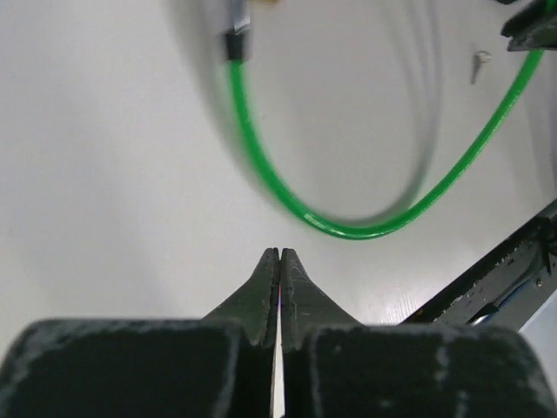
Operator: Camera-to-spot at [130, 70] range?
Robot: 251 mm
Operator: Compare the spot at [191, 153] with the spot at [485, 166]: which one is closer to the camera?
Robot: the spot at [191, 153]
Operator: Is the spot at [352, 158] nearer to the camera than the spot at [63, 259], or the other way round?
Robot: the spot at [63, 259]
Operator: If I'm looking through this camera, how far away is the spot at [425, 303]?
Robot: 427 mm
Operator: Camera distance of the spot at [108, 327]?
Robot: 35 mm
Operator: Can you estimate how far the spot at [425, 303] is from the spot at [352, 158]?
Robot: 200 mm
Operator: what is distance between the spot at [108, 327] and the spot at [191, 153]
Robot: 252 mm
